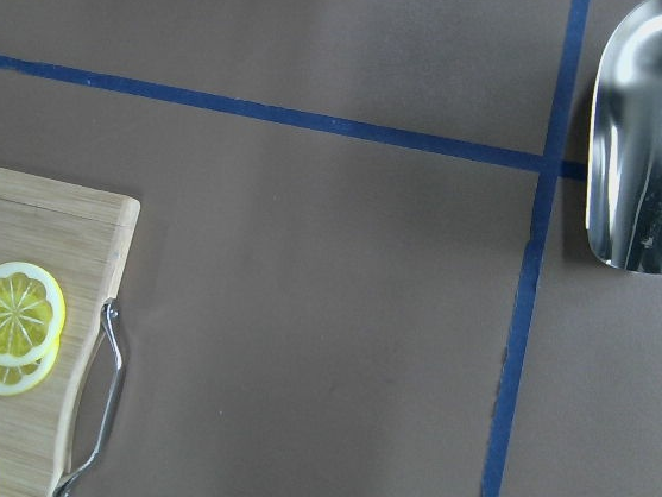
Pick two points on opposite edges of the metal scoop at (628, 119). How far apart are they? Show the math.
Physical size ≈ 13.7 cm
Edge pixels: (628, 13), (628, 270)
Size in the image = 270 - 13 = 257 px
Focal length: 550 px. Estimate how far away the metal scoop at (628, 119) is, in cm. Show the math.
Depth = focal length · physical size / size in the image = 550 · 13.7 / 257 = 29.3 cm
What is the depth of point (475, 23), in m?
0.334
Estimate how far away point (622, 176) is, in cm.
29.5
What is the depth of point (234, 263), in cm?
33.2
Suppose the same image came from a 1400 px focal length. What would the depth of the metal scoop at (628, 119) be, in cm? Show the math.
Depth = focal length · physical size / size in the image = 1400 · 13.7 / 257 = 74.6 cm
